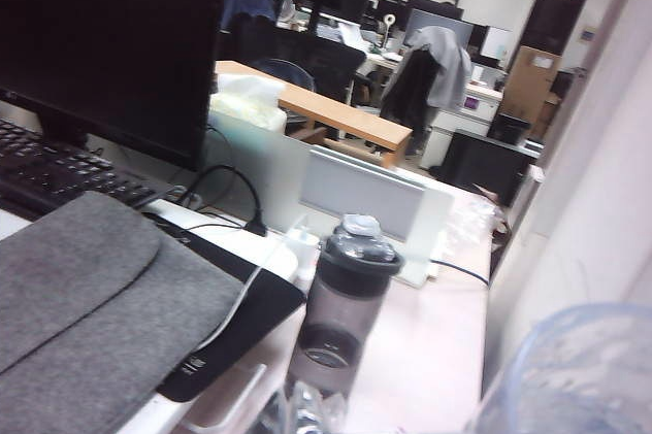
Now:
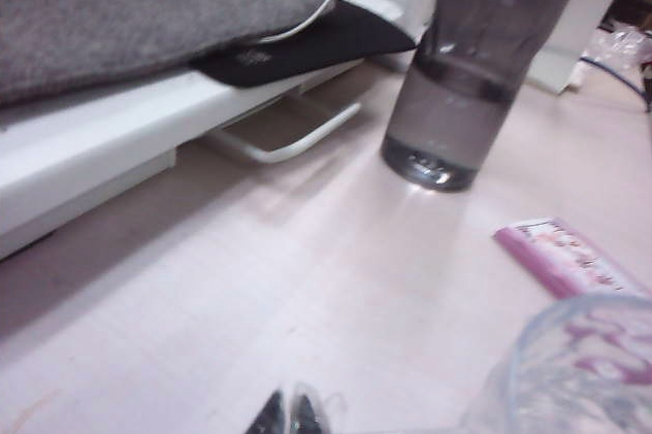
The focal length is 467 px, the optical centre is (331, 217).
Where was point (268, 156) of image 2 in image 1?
[205, 431]
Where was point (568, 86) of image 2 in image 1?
[428, 277]
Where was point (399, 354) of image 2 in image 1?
out of view
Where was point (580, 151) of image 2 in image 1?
[429, 347]
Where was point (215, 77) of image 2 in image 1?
[171, 399]
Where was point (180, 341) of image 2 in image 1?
out of view
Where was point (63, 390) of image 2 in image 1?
out of view
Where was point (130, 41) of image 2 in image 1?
[120, 392]
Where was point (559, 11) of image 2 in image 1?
[376, 318]
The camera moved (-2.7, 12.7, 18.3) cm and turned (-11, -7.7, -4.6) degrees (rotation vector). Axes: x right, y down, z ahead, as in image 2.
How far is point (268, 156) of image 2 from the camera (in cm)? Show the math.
Same point in image 1: (205, 431)
Lens distortion: small
Without the rotation = (205, 431) rotated by (11, 7.7, 4.6) degrees = (264, 319)
Shift in y = 319 − 156 = 163 px
Pixels from centre = 319 − 217 = 102 px
Depth = (focal length × move down − pixels from centre × move ahead) ÷ shift = (467 × 12.7 − 102 × 18.3) ÷ 163 = (5930.9 − 1866.6) ÷ 163 = 4064.3 ÷ 163 = 24.9 cm
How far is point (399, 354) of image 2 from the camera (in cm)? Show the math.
Same point in image 1: out of view, so can't triangulate
Estimated depth ≈ 20.0 cm
